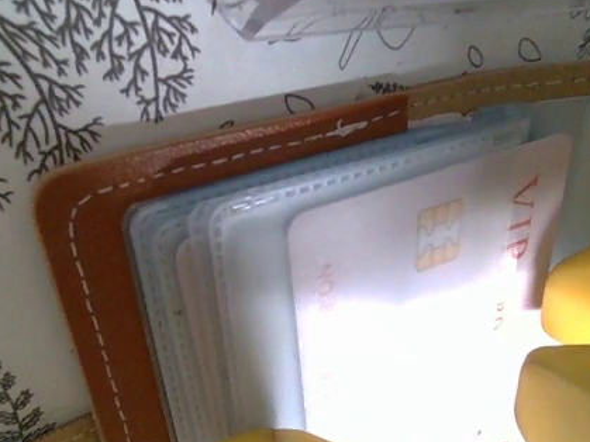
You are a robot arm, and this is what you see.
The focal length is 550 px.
**Question:** What's the distance from my viewpoint to the spot at pixel (334, 247)?
**Answer:** 0.081 m.

**Question:** What's the distance from my viewpoint to the spot at pixel (382, 297)?
**Answer:** 0.089 m.

**Question:** What's the distance from my viewpoint to the spot at pixel (504, 297)?
**Answer:** 0.104 m.

**Question:** What's the distance from my viewpoint to the spot at pixel (304, 90)?
**Answer:** 0.083 m.

